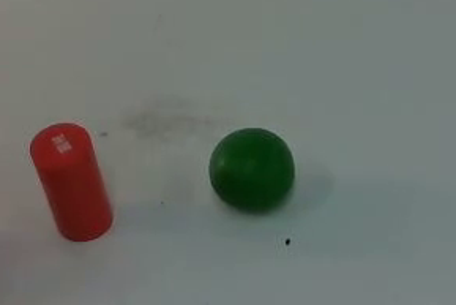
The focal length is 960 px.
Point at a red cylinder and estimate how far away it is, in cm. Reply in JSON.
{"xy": [71, 182], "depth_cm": 46.6}
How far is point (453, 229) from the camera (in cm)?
50.1
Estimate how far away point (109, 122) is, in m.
0.557
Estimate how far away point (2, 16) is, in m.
0.620
